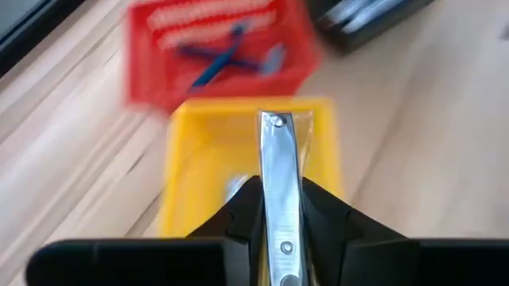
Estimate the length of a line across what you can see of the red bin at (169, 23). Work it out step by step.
Actual span: about 15.6 cm
Edges: (129, 56), (318, 56)
Span in pixels = 318 - 129 = 189 px
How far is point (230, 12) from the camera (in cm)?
25.8
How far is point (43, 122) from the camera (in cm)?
25.8
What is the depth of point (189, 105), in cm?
19.1
